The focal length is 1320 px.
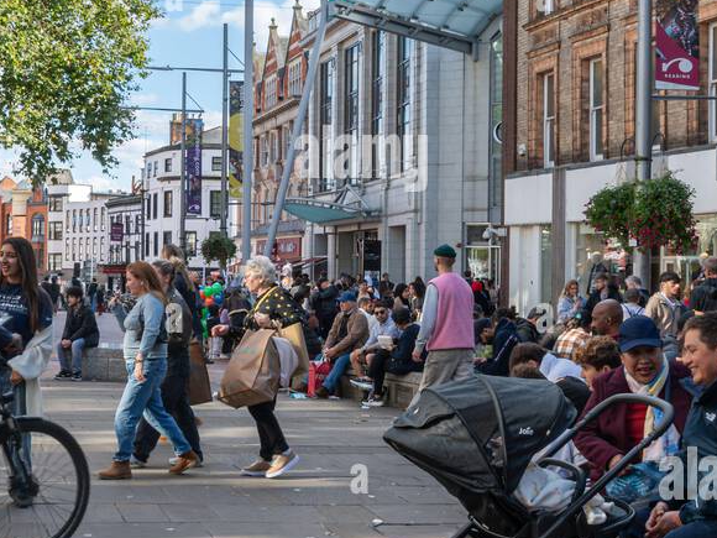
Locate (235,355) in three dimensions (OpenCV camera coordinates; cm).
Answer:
(-98, 68, 1051)

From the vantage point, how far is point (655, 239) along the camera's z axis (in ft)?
61.9

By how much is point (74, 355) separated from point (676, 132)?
12.3m

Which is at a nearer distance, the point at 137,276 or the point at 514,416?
the point at 514,416

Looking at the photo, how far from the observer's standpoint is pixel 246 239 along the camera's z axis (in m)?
28.4

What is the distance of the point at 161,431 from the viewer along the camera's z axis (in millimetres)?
10366

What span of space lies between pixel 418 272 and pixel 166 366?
3020cm

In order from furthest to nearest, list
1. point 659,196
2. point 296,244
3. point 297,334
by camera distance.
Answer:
1. point 296,244
2. point 659,196
3. point 297,334

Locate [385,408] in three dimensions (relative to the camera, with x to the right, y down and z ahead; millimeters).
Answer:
(333, 1745, 16614)

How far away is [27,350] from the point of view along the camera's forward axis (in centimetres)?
845

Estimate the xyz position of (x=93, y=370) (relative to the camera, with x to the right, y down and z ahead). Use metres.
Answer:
(-3.93, 1.50, 19.66)

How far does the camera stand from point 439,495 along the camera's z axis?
32.8 ft

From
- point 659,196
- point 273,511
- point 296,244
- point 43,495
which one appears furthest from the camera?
point 296,244

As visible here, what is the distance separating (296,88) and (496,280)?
2741 cm

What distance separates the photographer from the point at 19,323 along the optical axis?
9.03 metres

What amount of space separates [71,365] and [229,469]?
9.80 metres

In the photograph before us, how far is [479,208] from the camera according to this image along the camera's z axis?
40232 millimetres

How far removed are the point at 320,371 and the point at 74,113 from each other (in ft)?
53.1

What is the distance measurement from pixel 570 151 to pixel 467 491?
2491 cm

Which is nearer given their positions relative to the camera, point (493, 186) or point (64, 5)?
point (64, 5)

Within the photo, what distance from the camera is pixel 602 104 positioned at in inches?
1113

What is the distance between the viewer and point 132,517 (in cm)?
857
